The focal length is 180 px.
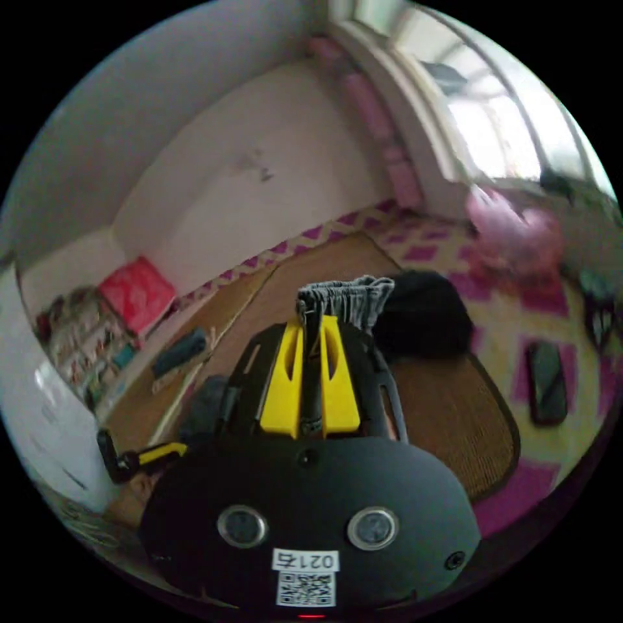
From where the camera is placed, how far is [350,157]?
1450 millimetres

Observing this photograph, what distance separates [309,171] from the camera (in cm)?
156.5

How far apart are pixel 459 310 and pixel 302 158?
2.031 metres

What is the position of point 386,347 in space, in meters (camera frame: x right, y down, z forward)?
(0.181, 0.079, 0.427)

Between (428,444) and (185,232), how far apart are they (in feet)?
9.592

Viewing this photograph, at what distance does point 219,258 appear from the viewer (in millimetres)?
2171

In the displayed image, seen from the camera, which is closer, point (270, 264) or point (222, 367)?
point (222, 367)

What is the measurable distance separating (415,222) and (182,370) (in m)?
1.978

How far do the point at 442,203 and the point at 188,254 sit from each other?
9.765ft

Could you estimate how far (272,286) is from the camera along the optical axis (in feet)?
4.388

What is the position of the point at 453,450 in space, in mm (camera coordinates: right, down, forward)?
(226, 215, 193)

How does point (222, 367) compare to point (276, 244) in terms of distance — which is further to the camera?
point (276, 244)

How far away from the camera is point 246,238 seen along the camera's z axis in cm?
200.9

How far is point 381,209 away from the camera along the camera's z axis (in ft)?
5.553

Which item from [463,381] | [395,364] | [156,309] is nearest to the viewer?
[463,381]

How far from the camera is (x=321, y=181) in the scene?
1.617 metres

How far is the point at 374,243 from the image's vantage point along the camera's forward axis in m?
1.250

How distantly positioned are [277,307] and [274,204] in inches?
56.33

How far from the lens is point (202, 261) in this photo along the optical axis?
2204 mm

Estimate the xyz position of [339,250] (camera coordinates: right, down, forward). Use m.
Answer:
(0.222, -0.537, 1.447)

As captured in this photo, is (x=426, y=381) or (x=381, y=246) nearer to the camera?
(x=426, y=381)

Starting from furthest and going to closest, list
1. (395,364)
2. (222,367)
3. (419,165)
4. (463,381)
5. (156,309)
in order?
(156,309)
(419,165)
(222,367)
(395,364)
(463,381)

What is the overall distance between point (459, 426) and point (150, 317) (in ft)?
10.813
